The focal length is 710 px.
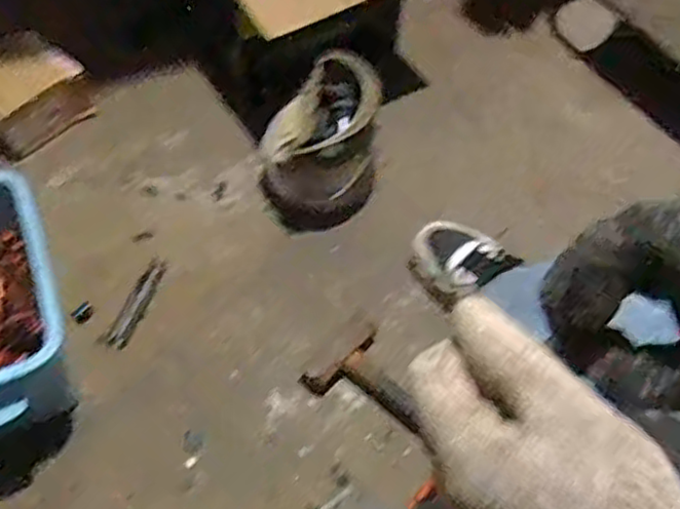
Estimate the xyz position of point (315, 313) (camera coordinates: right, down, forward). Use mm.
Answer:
(-30, 74, 898)

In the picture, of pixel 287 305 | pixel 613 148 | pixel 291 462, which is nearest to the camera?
pixel 291 462

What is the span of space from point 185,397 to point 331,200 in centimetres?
31.2

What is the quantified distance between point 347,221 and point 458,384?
0.693m

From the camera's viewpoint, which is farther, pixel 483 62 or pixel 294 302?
pixel 483 62

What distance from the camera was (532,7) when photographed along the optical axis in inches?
44.93

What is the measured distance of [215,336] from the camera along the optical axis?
2.867 feet

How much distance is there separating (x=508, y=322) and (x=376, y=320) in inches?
23.99

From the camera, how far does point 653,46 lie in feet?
3.609

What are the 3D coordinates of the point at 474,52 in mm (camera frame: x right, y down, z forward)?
(203, -306, 1081)

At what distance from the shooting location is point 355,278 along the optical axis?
0.917 meters

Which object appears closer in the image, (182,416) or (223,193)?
(182,416)

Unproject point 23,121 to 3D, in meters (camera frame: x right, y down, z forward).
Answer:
(-0.444, -0.187, 1.002)

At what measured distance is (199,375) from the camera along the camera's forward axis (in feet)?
2.774

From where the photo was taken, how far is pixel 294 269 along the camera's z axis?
0.929 m

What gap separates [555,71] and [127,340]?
0.716 m

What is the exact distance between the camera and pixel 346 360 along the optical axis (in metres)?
0.847

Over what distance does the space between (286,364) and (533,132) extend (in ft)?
1.617

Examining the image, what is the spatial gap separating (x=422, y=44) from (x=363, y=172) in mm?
282

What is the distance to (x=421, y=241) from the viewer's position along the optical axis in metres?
0.898

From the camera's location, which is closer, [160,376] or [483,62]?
[160,376]

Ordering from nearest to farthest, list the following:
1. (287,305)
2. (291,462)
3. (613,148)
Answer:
1. (291,462)
2. (287,305)
3. (613,148)

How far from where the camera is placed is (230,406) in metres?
0.828
